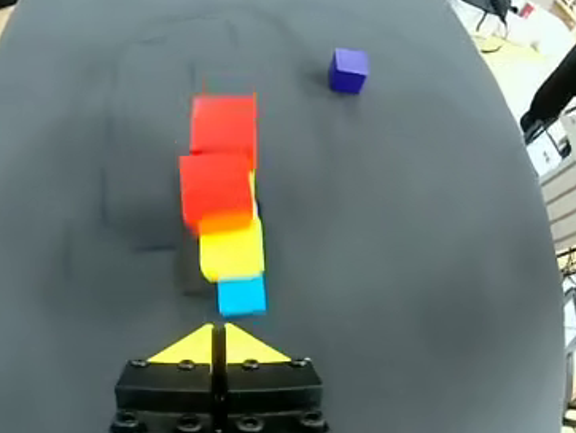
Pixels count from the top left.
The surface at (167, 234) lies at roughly 0.25 meters from the camera.
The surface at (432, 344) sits 0.25 meters from the camera.
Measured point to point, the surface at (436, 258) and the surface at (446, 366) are 0.09 meters apart.
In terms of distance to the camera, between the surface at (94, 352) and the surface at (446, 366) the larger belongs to the surface at (446, 366).
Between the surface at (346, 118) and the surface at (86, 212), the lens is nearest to the surface at (86, 212).
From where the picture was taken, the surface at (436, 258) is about 0.27 meters away.
